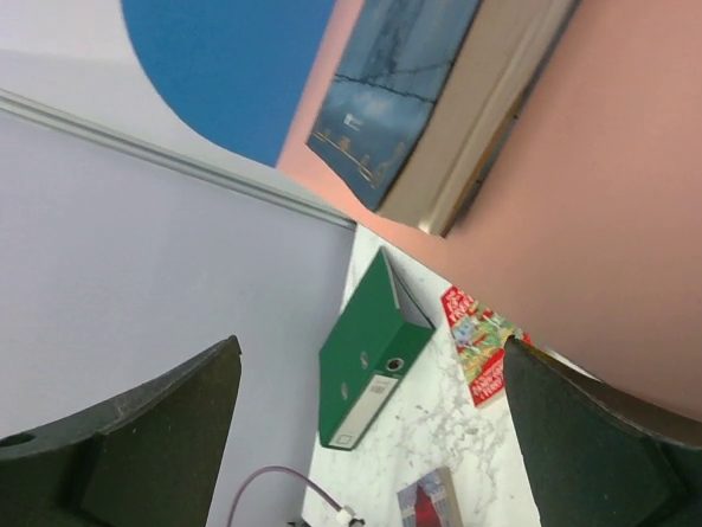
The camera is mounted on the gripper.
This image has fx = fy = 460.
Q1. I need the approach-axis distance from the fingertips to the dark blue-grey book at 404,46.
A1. 10.5 cm

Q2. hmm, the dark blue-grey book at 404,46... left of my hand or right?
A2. right

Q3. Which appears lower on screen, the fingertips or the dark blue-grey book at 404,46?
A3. the fingertips

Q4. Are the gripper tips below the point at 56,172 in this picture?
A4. yes

